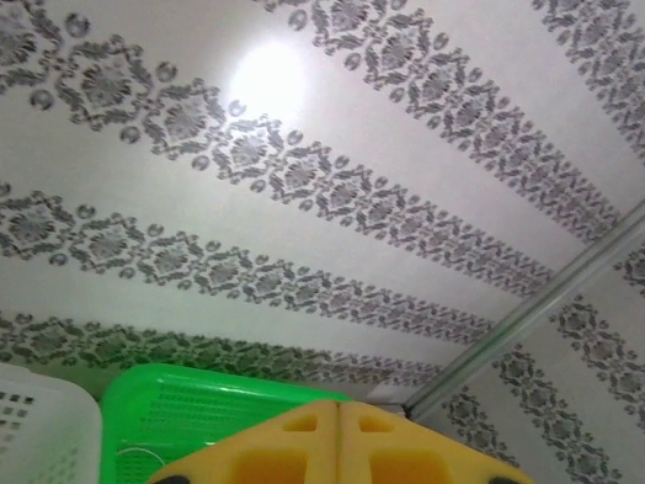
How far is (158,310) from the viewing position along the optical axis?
1.640 ft

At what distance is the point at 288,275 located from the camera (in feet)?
1.781

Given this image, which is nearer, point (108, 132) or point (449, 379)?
point (108, 132)

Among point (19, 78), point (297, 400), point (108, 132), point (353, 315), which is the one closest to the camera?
point (19, 78)

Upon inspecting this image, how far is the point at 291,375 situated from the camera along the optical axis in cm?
70.4

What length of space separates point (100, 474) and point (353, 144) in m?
0.361

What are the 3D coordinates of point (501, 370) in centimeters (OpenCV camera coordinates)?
(32.7, 23.3, 86.9)

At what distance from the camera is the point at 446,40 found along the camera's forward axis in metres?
0.407

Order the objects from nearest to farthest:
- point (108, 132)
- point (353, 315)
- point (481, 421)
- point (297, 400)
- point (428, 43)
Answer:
1. point (108, 132)
2. point (428, 43)
3. point (297, 400)
4. point (353, 315)
5. point (481, 421)

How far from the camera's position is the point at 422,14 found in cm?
38.2

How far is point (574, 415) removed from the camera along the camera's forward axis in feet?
2.512

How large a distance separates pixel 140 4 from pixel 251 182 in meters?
0.169

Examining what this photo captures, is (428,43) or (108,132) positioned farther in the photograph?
(428,43)

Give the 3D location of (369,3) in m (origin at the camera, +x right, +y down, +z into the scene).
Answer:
(0.035, -0.177, 0.358)

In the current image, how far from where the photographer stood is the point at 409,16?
0.378 meters

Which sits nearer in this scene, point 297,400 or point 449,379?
point 297,400

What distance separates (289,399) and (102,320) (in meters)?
0.238

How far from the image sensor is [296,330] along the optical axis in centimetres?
62.9

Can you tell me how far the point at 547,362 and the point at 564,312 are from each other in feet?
0.300

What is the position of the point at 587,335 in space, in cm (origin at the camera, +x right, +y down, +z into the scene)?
(43.7, 15.4, 77.9)

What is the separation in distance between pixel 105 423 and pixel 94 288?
0.119 metres

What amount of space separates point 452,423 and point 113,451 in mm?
667

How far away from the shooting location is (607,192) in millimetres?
687
